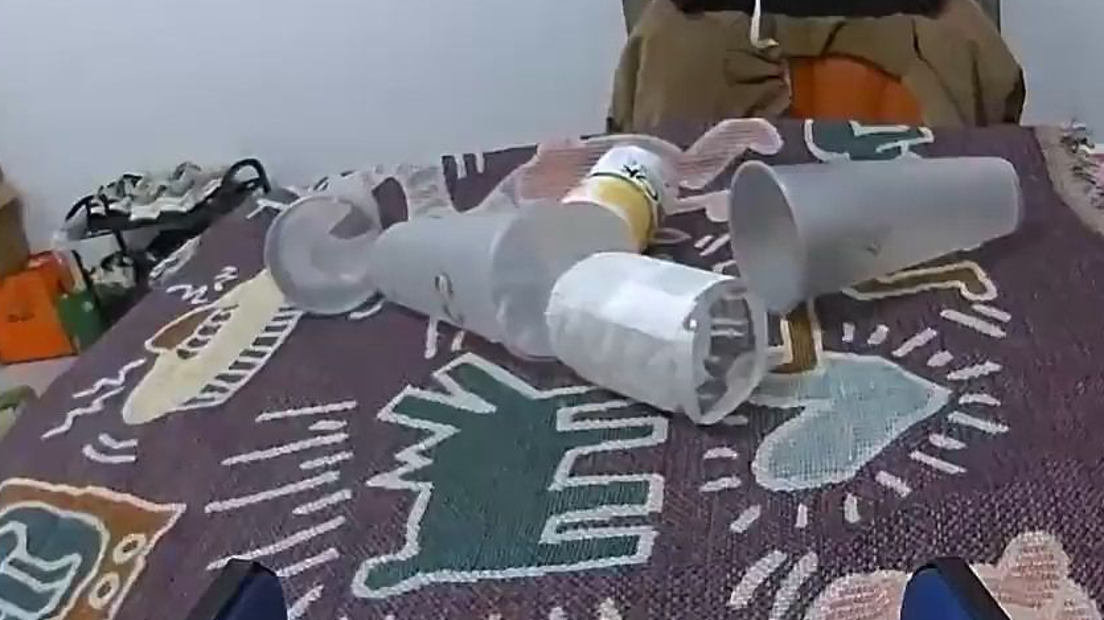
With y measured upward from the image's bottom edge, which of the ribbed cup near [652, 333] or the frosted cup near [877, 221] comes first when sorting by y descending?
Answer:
the frosted cup
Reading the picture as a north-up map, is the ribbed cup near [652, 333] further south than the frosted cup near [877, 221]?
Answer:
yes
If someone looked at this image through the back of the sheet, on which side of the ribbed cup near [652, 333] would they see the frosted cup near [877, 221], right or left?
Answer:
left
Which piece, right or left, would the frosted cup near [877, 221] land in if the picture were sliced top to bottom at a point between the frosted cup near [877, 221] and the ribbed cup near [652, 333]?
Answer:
right
